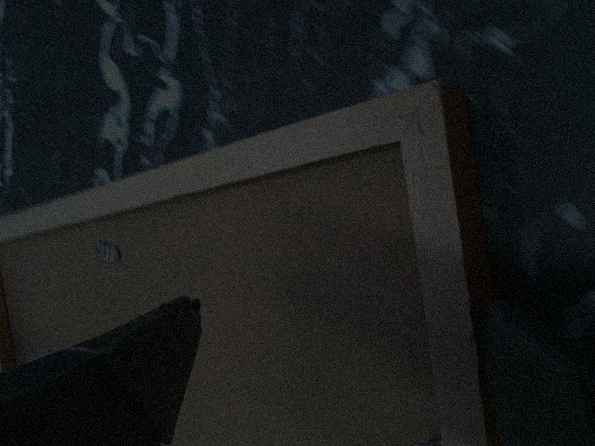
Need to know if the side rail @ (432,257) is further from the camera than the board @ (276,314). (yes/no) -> no
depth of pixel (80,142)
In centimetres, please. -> 30.1 cm
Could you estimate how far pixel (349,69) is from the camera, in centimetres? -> 18.4 cm
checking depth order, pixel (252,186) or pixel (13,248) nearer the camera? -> pixel (252,186)
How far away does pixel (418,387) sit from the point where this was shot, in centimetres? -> 16.1 cm
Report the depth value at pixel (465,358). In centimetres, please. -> 14.2 cm
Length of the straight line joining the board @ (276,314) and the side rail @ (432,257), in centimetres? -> 7.7 cm
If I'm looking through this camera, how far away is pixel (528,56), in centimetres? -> 14.3 cm
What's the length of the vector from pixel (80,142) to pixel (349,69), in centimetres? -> 18.2 cm
